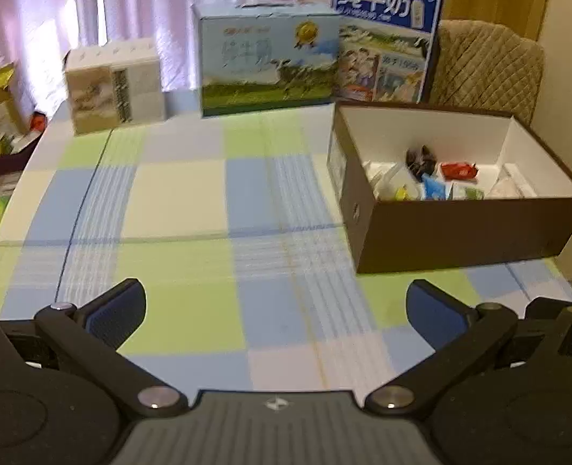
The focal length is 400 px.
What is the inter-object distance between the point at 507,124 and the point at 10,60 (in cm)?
184.7

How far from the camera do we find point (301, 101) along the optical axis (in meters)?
0.79

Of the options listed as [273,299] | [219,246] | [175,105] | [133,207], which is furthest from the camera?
[175,105]

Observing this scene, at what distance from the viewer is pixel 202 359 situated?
0.39m

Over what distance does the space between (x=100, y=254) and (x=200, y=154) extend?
258 millimetres

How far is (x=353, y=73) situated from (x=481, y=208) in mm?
501

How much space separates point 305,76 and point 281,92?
5.6 centimetres

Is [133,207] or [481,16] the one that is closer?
[133,207]

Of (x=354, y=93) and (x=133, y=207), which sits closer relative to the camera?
(x=133, y=207)

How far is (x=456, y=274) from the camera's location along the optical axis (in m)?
0.50

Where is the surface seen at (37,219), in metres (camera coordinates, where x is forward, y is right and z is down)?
(0.507, -0.364, -0.010)

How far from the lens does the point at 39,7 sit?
1.22m

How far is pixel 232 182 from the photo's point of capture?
609 mm

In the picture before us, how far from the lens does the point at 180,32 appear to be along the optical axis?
148.5 cm

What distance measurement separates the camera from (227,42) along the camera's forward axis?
0.65 metres

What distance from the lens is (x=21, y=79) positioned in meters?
1.00

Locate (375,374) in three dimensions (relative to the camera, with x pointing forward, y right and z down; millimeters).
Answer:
(388, 92, 148)

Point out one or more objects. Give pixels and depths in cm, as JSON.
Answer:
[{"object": "desk", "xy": [180, 193], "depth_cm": 57.9}]
